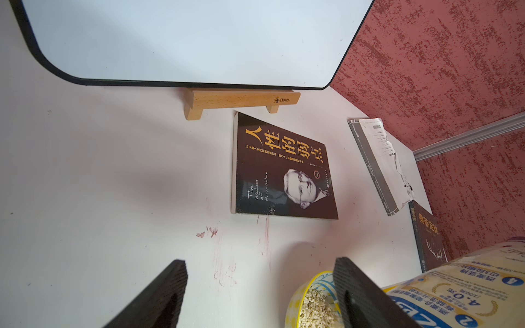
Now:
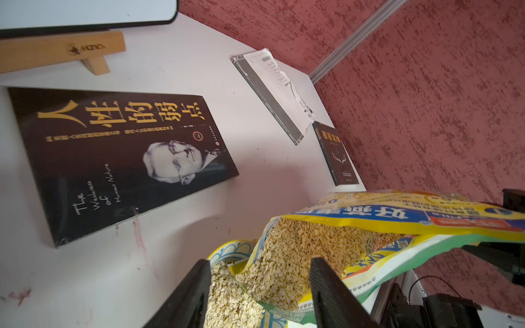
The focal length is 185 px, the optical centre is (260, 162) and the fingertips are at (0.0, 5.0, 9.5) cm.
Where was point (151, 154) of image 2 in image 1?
[288, 176]
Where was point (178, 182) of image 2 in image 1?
[298, 204]
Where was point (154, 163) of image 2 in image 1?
[288, 183]
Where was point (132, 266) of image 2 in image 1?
[259, 250]
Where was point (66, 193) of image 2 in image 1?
[245, 182]
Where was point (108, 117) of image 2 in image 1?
[273, 142]
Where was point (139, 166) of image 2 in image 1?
[281, 181]
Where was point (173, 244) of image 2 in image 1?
[284, 250]
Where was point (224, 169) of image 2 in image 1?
[328, 209]
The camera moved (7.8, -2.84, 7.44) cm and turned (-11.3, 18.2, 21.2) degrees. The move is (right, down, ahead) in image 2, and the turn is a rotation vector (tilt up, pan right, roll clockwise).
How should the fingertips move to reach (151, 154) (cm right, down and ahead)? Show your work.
Same point in image 1: (288, 176)
Lens distortion: small
With the camera's turn undone = (288, 176) rotated by (11.3, -18.2, -21.2) degrees = (226, 140)
Parallax in x = 226 - 151 = 75 px
Pixels from centre = 226 - 260 = -34 px
Depth = (focal length * move right - pixels from centre * move ahead) / parallax = (185 * 7.8 - (-34) * 7.44) / 75 = (1443 - (-252.96)) / 75 = 1695.96 / 75 = 22.6 cm
Right of the camera: about -13.5 cm
Down from the camera: about -0.9 cm
From the fingertips = (right, down, depth) - fingertips = (-13.5, -0.9, 22.6) - (0.0, 5.0, 9.5) = (-13.5, -5.9, 13.1) cm
Between the fingers? no
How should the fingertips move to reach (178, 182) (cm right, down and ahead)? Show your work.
Same point in image 1: (298, 204)
Lens distortion: small
With the camera's turn undone = (298, 204) rotated by (11.3, -18.2, -21.2) degrees = (245, 162)
Parallax in x = 245 - 178 = 67 px
Pixels from centre = 245 - 260 = -15 px
Depth = (focal length * move right - pixels from centre * move ahead) / parallax = (185 * 7.8 - (-15) * 7.44) / 67 = (1443 - (-111.6)) / 67 = 1554.6 / 67 = 23.2 cm
Right of the camera: about -10.3 cm
Down from the camera: about 2.3 cm
From the fingertips = (right, down, depth) - fingertips = (-10.3, 2.3, 23.2) - (0.0, 5.0, 9.5) = (-10.3, -2.7, 13.7) cm
Between the fingers? no
